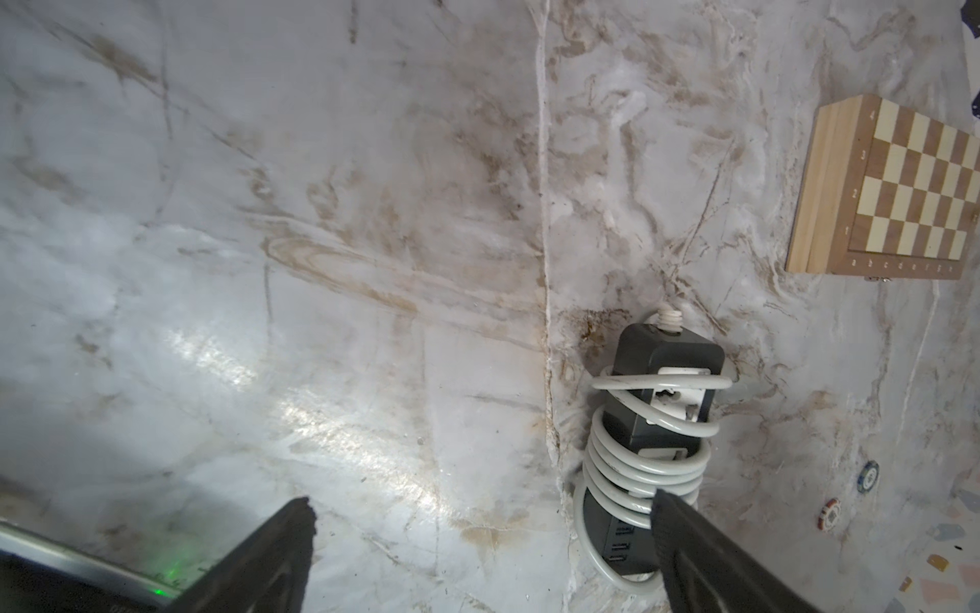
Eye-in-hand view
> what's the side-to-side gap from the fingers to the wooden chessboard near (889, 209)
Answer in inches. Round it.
13 in to the right
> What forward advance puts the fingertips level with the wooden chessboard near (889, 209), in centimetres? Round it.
about 23 cm
